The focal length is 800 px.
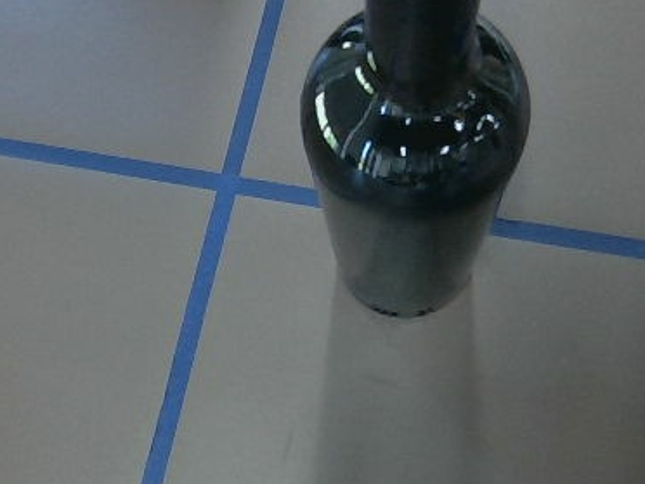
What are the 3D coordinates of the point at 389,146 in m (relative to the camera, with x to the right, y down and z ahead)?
(0.020, -0.028, 0.240)

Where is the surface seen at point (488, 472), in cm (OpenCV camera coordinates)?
(7.5, 10.5, 36.1)

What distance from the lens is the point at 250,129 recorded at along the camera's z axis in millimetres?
428

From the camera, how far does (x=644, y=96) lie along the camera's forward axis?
1.367 feet

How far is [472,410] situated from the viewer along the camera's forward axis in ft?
1.218

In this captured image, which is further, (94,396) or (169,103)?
(169,103)

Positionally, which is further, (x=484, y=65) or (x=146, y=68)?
(x=146, y=68)

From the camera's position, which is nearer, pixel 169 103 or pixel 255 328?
pixel 255 328

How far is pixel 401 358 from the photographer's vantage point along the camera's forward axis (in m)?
0.382

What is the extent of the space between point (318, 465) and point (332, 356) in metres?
0.052

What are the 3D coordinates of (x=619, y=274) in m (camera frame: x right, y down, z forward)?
(0.143, 0.016, 0.387)

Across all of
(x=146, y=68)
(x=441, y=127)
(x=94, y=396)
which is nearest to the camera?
(x=441, y=127)

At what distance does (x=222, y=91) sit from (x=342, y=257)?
145mm

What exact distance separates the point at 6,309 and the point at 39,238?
0.040m

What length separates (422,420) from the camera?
371 millimetres

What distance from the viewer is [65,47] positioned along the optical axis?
1.483ft

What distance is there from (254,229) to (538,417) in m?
0.165

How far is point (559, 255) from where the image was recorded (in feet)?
1.288

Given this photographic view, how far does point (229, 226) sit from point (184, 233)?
2.4 cm

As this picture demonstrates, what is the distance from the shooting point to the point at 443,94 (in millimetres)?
224

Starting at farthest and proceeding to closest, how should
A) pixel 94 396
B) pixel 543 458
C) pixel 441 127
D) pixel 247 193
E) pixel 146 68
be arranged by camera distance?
1. pixel 146 68
2. pixel 247 193
3. pixel 94 396
4. pixel 543 458
5. pixel 441 127

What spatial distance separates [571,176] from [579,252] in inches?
1.58

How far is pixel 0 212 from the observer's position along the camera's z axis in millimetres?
422
